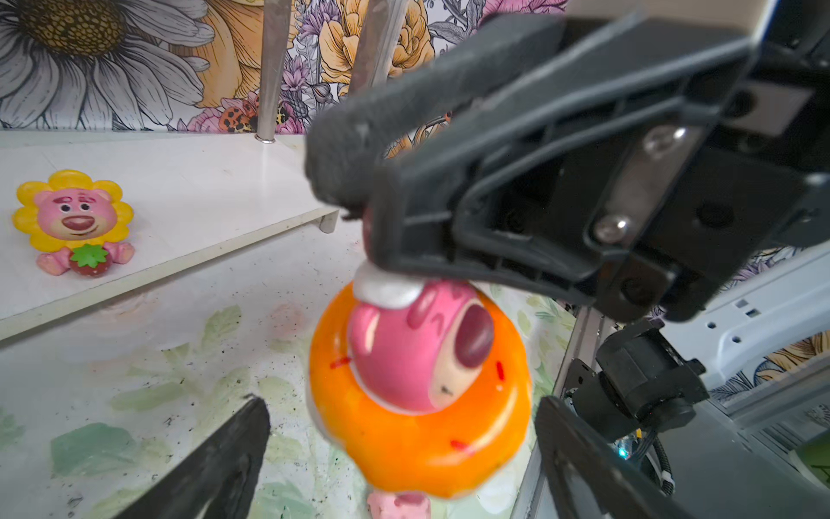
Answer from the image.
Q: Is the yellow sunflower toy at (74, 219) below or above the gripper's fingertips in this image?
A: above
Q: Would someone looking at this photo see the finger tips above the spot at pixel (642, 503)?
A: yes
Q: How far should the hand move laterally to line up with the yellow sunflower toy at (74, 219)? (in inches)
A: left 9in
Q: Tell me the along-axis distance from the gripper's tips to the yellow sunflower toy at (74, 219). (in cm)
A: 13cm
